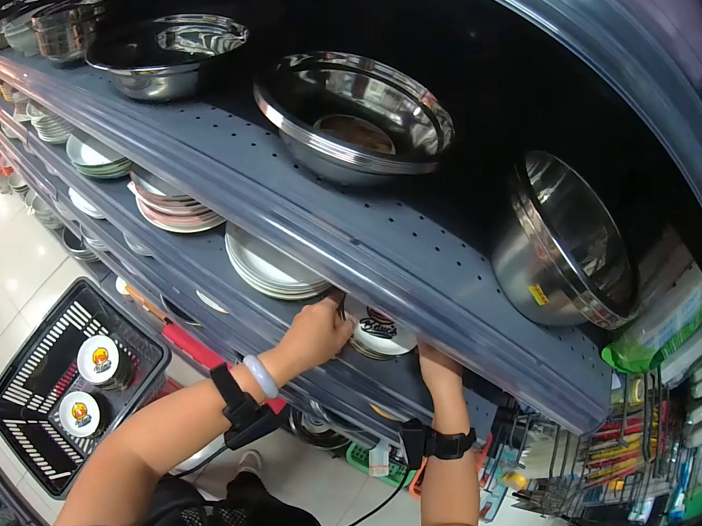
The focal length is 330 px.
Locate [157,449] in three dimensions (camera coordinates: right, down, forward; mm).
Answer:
(-170, 181, 230)

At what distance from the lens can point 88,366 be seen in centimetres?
59.0

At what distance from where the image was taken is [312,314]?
0.385 m

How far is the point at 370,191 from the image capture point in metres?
0.301

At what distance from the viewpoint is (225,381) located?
0.311 metres

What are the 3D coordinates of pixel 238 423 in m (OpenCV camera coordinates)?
(-0.114, 0.177, 0.310)

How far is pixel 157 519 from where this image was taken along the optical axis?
304 mm

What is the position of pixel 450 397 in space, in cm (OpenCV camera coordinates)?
(13.1, 16.5, 37.4)

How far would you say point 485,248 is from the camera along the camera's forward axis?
31.3cm

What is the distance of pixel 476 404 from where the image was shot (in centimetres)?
49.2

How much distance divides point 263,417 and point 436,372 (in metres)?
0.216

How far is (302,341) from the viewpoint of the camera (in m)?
0.359

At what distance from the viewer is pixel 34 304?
105.4 centimetres
